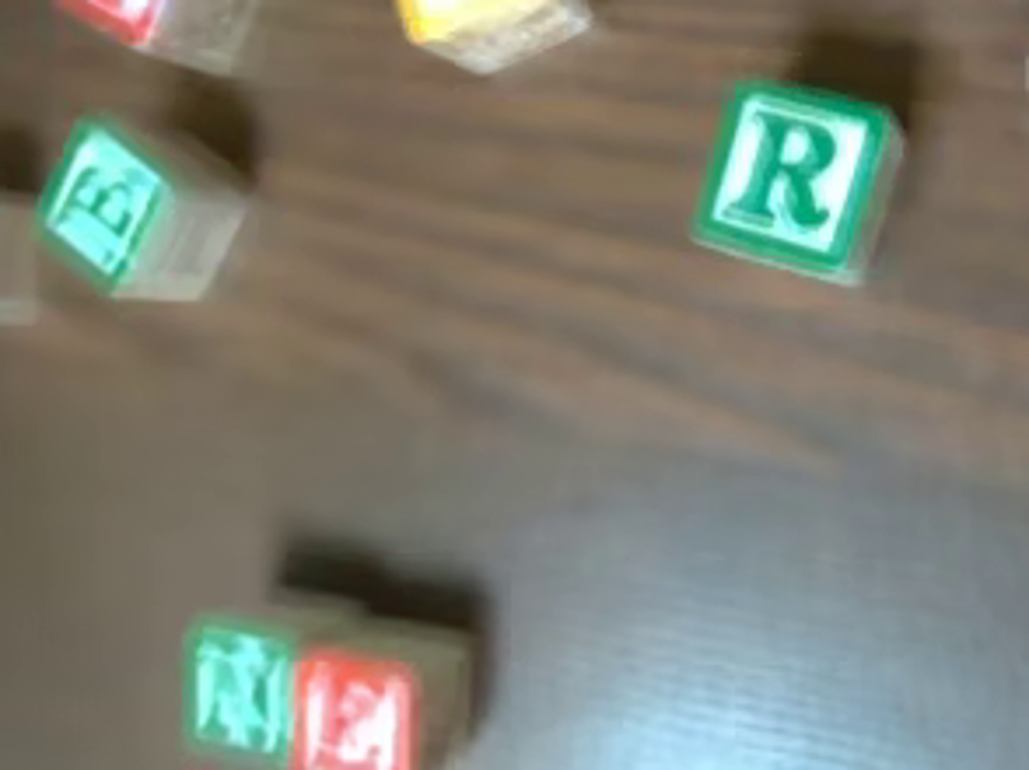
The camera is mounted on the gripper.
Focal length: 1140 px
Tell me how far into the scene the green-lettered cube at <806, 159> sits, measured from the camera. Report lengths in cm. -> approximately 20.3 cm
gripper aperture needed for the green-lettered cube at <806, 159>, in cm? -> approximately 3.2 cm
